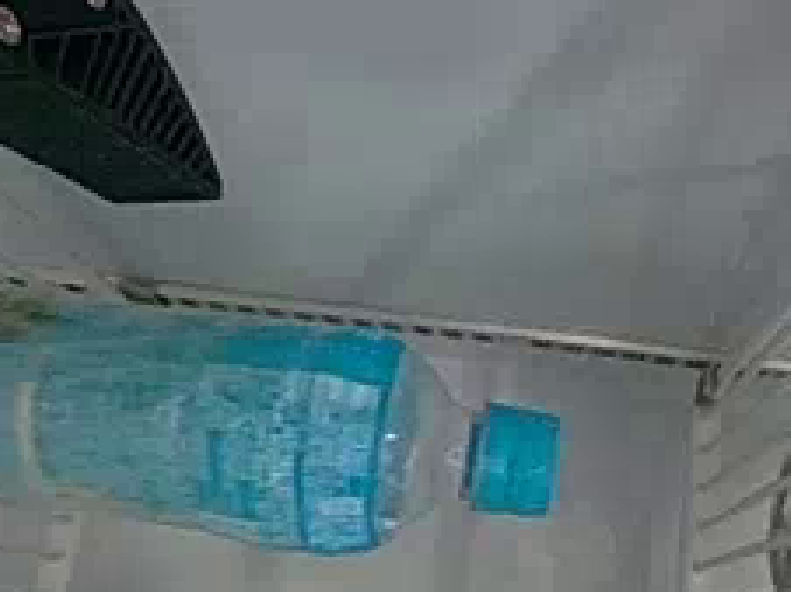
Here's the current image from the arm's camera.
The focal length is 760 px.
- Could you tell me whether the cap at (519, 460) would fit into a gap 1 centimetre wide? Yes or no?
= no
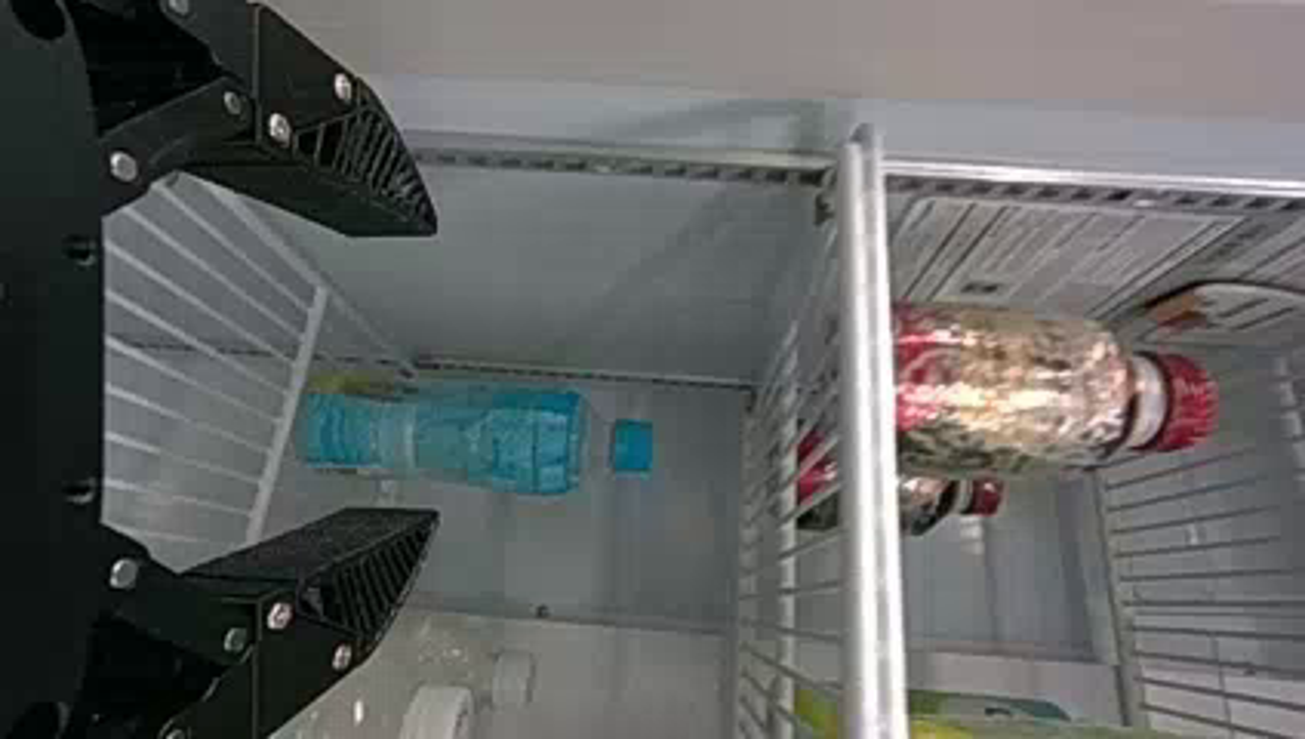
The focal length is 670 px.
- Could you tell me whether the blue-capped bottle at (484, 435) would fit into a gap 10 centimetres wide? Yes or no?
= yes
